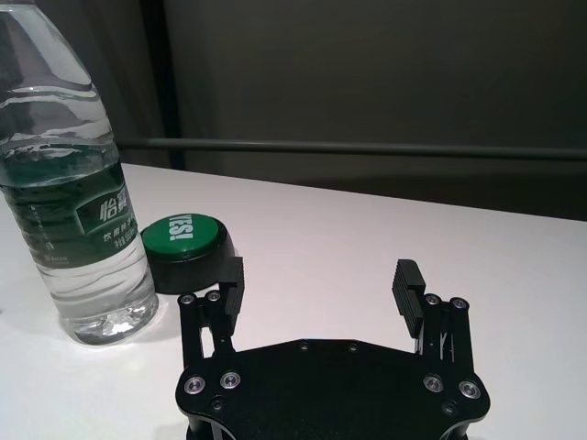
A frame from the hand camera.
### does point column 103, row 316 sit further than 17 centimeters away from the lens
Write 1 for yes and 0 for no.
1

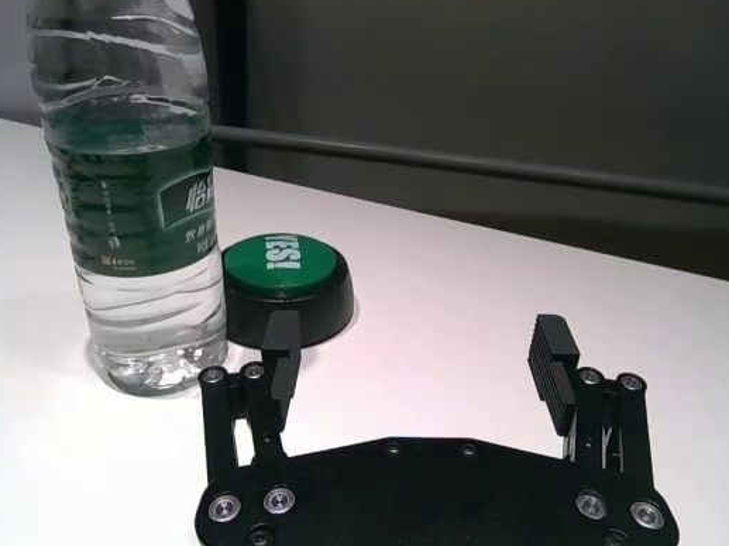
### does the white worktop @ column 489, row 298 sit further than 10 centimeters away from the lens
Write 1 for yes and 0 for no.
1

